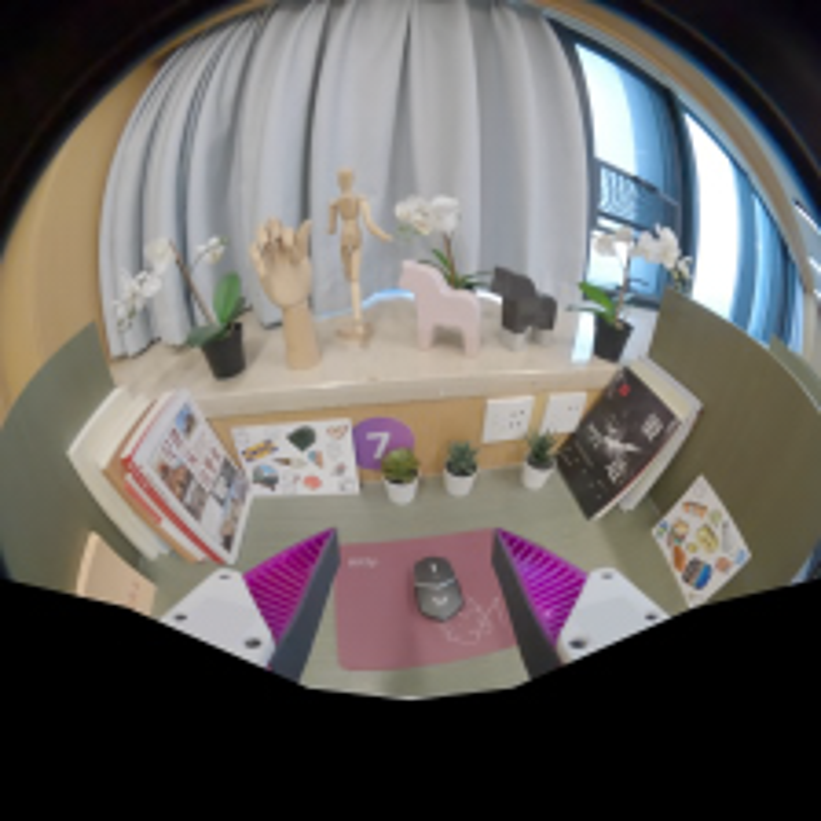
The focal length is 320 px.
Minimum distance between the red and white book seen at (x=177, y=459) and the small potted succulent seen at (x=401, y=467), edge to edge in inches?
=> Approximately 9.9 inches
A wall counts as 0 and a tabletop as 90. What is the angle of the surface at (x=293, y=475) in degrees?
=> Approximately 9 deg
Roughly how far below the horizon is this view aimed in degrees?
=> Approximately 35 deg
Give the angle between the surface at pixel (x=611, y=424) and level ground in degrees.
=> Approximately 62 deg
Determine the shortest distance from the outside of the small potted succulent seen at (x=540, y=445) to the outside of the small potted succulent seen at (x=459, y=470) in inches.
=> Approximately 3.7 inches
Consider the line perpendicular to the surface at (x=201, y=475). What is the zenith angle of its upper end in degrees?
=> Approximately 77 deg
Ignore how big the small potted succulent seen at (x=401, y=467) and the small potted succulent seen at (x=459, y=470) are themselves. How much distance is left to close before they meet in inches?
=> Approximately 1.9 inches
